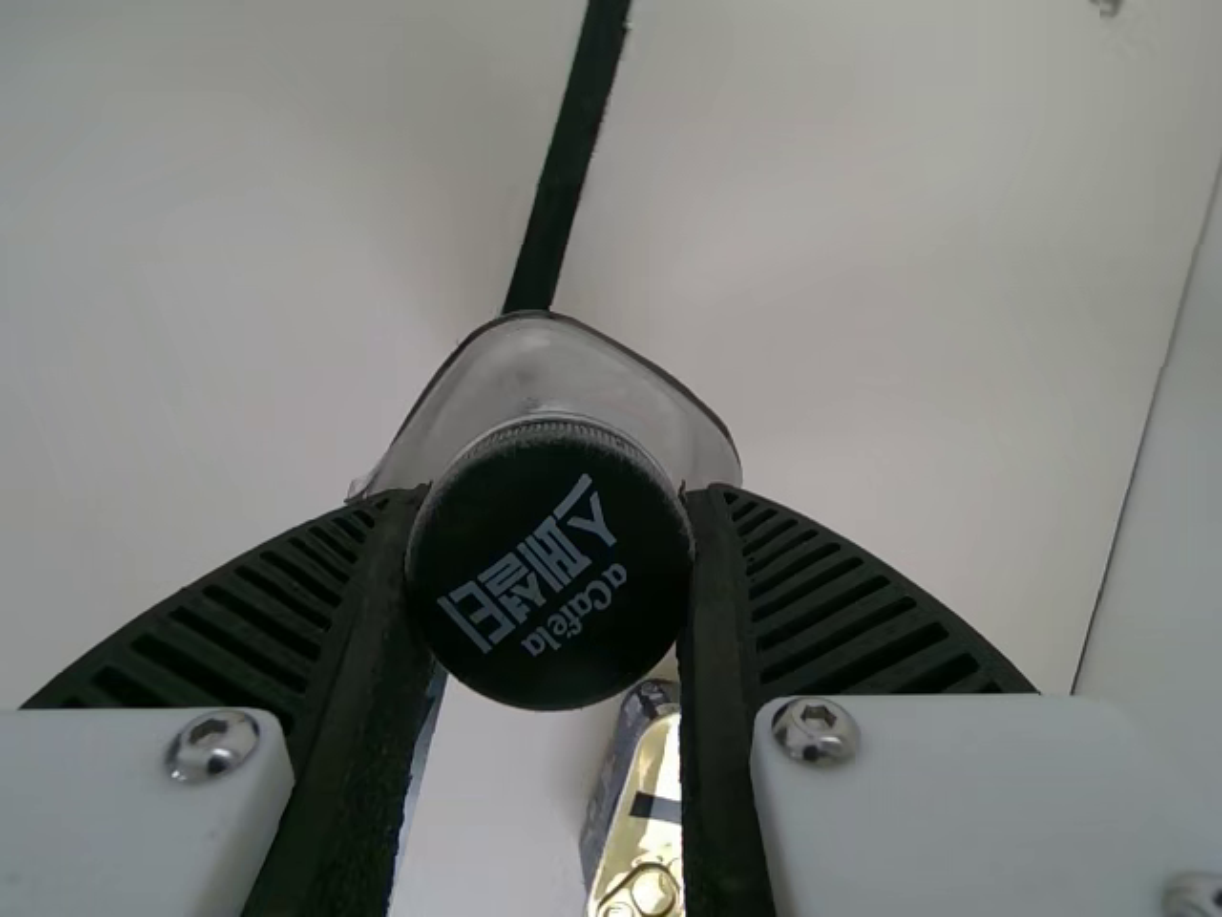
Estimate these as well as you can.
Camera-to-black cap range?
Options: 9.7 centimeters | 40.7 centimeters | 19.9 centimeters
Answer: 9.7 centimeters
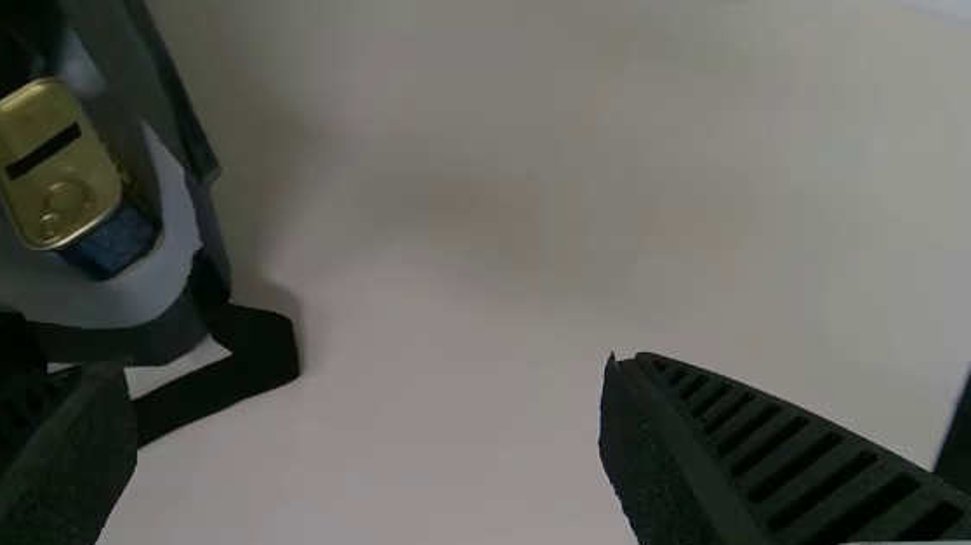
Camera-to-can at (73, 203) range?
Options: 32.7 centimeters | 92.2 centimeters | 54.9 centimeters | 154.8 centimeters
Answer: 32.7 centimeters
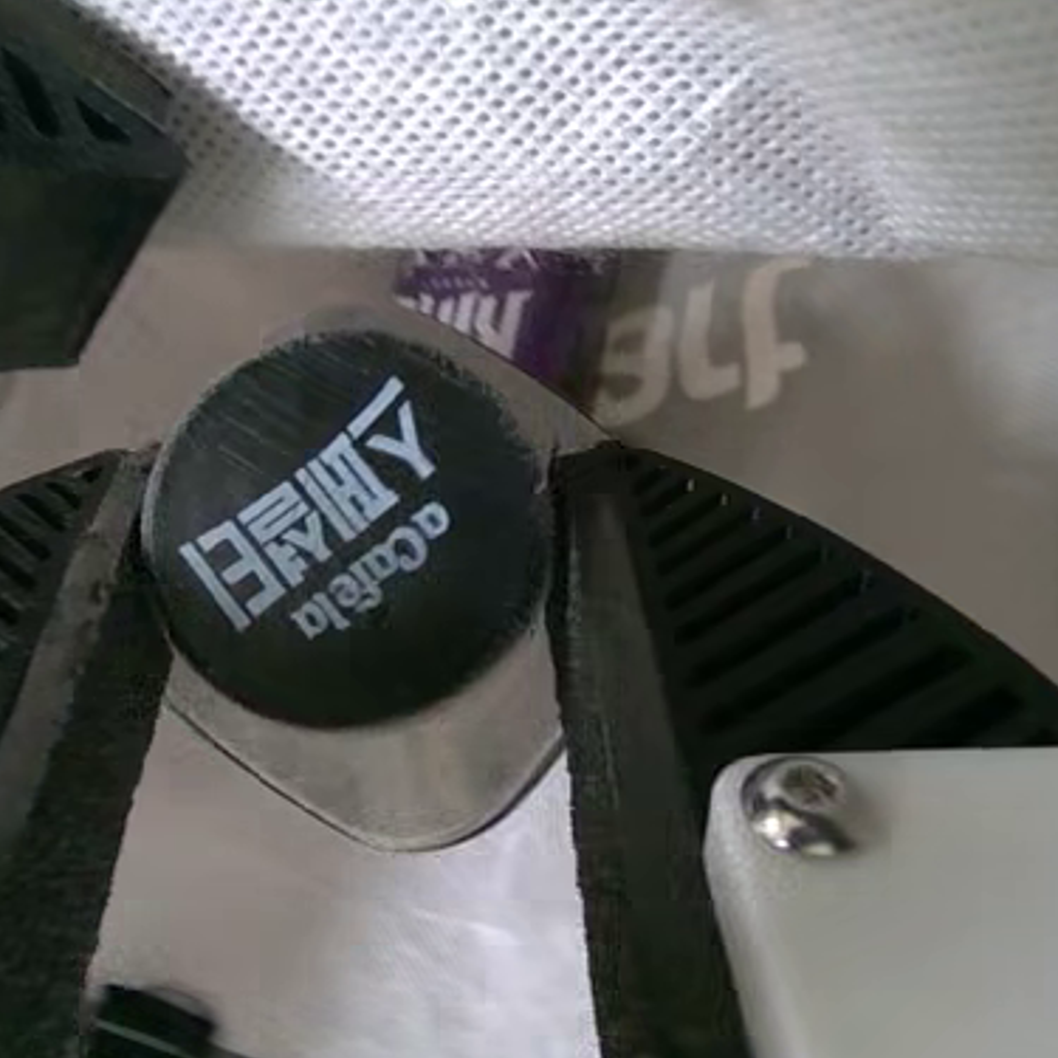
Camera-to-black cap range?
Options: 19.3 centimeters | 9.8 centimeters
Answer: 9.8 centimeters
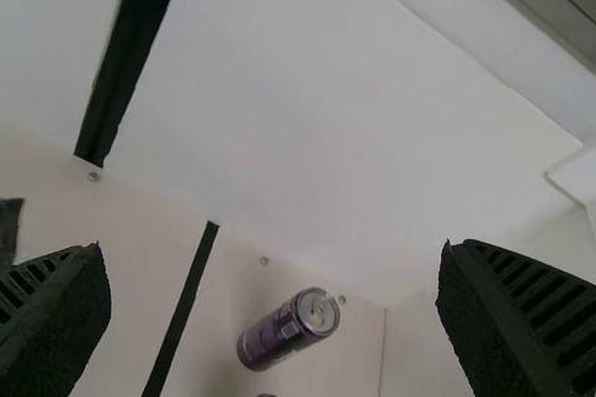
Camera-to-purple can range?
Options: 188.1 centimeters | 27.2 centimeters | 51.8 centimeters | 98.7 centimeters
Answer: 51.8 centimeters
